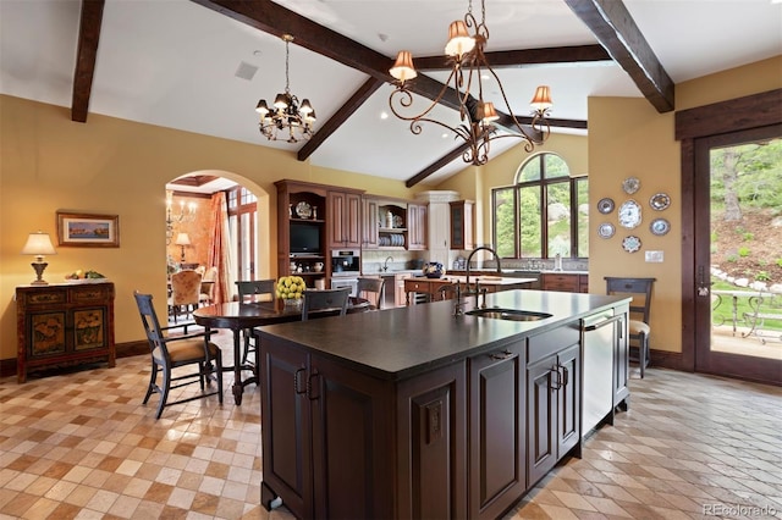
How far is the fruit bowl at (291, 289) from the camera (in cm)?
358.0
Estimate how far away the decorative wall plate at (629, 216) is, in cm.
443.0
